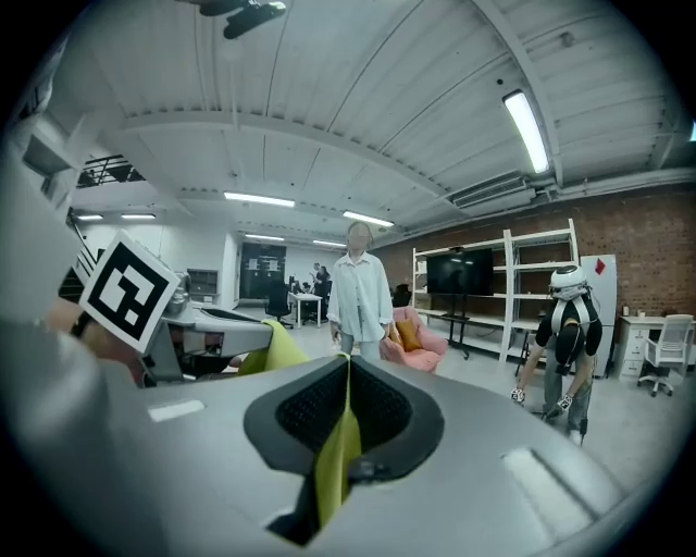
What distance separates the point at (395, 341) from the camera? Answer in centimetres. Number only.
154

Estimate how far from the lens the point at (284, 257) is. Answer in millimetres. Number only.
5263

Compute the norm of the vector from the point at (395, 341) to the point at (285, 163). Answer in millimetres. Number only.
2700

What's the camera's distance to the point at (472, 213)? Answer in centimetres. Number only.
253

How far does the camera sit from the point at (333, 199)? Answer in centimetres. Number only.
308

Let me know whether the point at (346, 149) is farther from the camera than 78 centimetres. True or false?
true

